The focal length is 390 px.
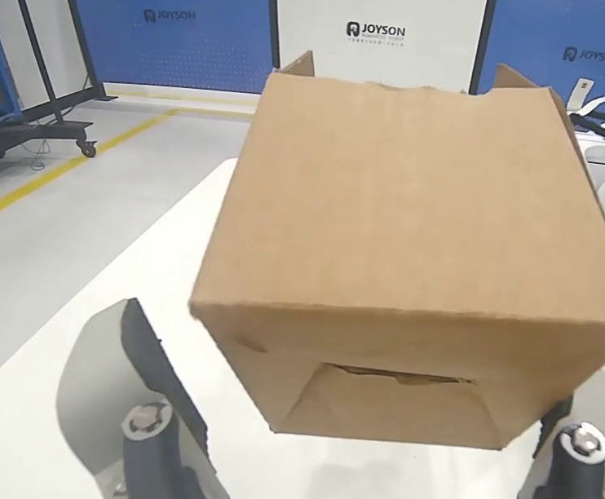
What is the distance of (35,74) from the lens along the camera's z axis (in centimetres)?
305.5

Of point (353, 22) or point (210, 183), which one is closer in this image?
point (210, 183)

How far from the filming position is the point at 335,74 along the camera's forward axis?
3.082 m

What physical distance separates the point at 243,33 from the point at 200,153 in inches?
43.39

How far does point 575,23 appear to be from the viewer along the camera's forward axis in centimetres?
242.3

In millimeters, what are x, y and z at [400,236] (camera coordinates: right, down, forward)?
(20, -3, 78)

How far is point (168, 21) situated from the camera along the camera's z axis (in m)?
3.215

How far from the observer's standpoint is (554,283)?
0.214ft

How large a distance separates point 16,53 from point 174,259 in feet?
10.518

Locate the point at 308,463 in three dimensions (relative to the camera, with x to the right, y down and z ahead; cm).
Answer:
(0.3, 16.1, 27.8)

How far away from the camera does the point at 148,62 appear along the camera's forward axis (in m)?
3.437

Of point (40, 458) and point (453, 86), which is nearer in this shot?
point (40, 458)

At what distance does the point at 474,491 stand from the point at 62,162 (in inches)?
108.85

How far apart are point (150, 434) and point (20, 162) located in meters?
2.918

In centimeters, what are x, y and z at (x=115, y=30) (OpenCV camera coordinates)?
(-139.8, -164.0, 336.2)

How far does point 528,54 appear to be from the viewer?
8.522 ft

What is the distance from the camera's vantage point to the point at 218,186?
685 millimetres

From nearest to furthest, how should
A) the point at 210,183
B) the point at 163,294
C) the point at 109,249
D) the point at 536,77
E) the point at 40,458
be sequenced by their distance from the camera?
the point at 40,458
the point at 163,294
the point at 210,183
the point at 109,249
the point at 536,77

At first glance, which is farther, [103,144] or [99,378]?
[103,144]

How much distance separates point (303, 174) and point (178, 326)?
349 millimetres

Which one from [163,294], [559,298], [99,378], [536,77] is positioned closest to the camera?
[559,298]

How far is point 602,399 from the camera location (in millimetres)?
80

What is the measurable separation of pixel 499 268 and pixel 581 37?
3.289 m
